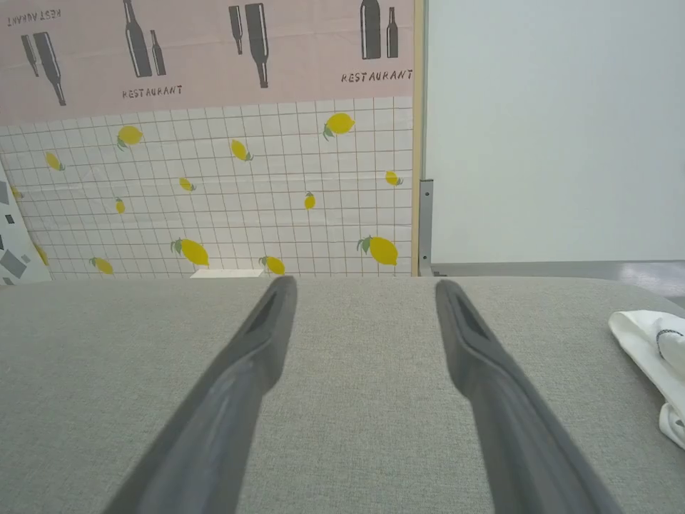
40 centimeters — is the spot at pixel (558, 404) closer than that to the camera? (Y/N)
Y
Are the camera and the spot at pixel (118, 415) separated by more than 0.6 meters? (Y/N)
N
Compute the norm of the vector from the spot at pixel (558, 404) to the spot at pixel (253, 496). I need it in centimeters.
24.2
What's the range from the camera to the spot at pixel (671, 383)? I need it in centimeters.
27.4
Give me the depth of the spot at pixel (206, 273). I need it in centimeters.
114.0
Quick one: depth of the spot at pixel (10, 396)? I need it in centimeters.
33.6
